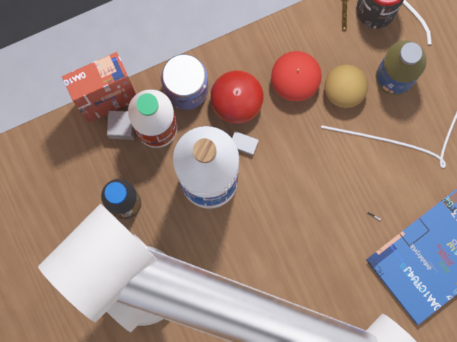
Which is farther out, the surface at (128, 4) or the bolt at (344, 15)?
the surface at (128, 4)
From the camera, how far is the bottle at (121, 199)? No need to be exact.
about 152 centimeters
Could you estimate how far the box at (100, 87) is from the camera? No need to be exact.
about 151 centimeters
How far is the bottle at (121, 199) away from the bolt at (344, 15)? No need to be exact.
about 47 centimeters
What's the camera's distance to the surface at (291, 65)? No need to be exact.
about 162 centimeters
